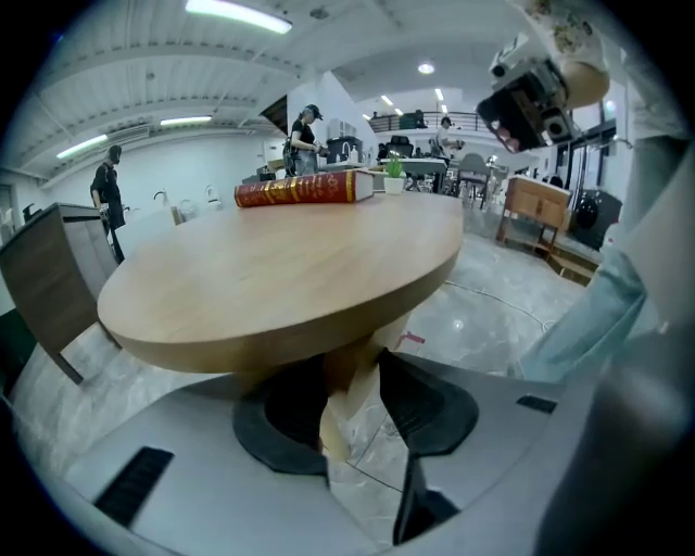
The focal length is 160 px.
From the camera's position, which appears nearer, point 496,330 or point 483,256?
point 496,330

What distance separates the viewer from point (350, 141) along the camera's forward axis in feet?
7.596

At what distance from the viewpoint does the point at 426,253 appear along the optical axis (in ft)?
0.241

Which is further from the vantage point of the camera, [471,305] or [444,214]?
[471,305]

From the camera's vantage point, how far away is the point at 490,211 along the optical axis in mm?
1561

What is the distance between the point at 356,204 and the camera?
223 millimetres

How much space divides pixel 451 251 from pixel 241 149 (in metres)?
6.114

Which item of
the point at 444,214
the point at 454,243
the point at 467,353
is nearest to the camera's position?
the point at 454,243

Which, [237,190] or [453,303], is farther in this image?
[453,303]

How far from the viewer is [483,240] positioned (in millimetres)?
1575

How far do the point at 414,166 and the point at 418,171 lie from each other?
0.067 m

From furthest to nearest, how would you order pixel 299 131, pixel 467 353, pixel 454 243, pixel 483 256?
pixel 299 131, pixel 483 256, pixel 467 353, pixel 454 243

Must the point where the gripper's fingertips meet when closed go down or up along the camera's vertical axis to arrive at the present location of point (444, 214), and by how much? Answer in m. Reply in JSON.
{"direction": "up", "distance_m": 0.126}

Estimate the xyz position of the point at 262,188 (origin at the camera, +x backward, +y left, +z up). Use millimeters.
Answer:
(-265, 167, 165)

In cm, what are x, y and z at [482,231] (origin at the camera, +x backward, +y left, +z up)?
(-168.6, -163.2, 55.0)

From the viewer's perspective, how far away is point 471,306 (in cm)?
68.0

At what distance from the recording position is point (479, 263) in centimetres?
107.6

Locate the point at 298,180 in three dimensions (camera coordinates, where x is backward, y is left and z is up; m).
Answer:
(-0.243, 0.088, 0.158)

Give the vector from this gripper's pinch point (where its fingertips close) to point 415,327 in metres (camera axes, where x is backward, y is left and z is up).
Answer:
(-0.493, -0.242, -0.148)

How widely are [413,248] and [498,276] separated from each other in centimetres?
129.5

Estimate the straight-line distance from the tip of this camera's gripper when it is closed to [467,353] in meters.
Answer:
0.587

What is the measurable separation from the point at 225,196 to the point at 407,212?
5688 mm

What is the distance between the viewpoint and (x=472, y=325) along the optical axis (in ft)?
1.920

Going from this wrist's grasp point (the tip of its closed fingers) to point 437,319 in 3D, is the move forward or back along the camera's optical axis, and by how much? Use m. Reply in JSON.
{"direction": "forward", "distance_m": 0.519}

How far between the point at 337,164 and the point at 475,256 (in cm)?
206.9

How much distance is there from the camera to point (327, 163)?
8.304ft

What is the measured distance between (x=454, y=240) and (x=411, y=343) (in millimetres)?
541
